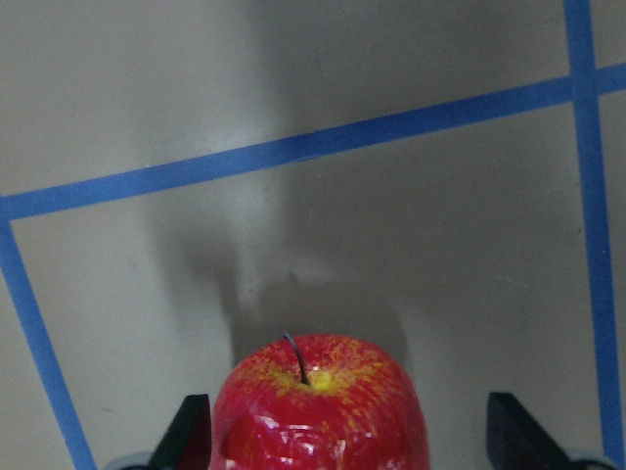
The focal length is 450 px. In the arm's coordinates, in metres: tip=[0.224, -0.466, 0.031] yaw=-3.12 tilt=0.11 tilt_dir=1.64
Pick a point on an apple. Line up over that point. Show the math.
Apple: pixel (316, 401)
Going straight down, the gripper lands at: (350, 399)
Offset right in the picture ≈ -0.012 m
Offset up in the picture ≈ 0.010 m
Picture right, in the arm's axes = (cos(yaw), sin(yaw)) = (cos(-3.12), sin(-3.12)) = (-1.000, -0.022)
Picture up, in the arm's axes = (-sin(yaw), cos(yaw)) = (0.022, -1.000)
Move = offset right × picture right + offset up × picture up = -0.012 × (-1.000, -0.022) + 0.010 × (0.022, -1.000) = (0.012, -0.010) m
Goal = tip + move = (0.224, -0.466) + (0.012, -0.010) = (0.236, -0.476) m
Length of the move = √(0.012² + (-0.010)²) = 0.016 m
Already lined up (within 0.02 m)? 0.016 < 0.02, so yes
